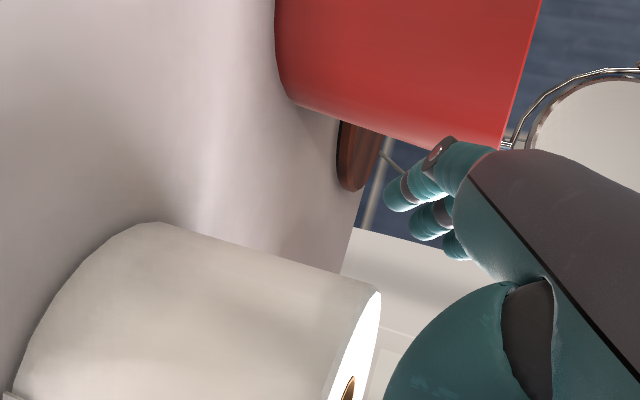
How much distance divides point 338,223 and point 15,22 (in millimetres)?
433

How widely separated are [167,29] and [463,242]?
14.1 cm

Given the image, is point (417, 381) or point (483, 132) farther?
point (483, 132)

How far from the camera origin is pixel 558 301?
7.3 cm

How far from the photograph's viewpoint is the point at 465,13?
23.3cm

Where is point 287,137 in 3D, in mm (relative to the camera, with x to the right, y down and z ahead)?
(-22, -42, 341)

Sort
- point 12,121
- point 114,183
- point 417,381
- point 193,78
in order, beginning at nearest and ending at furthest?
point 417,381 → point 12,121 → point 114,183 → point 193,78

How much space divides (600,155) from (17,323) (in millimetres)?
459

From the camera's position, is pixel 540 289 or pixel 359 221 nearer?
pixel 540 289

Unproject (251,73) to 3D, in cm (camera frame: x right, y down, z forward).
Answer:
(-3.6, -6.6, 26.8)

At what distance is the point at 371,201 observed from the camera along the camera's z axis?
74.7 cm

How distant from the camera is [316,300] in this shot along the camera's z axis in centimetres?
16.8

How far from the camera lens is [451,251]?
0.21m

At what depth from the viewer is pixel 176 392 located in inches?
5.85

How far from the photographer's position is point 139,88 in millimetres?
186

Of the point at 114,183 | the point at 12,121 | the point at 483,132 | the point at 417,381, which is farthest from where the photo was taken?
the point at 483,132

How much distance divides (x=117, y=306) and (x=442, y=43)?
7.17 inches

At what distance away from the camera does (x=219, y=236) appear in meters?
0.28

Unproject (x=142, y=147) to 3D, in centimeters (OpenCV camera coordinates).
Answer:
(-6.8, -2.0, 19.6)

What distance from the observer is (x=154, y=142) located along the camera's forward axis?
20.3cm

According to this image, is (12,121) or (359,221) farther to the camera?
(359,221)
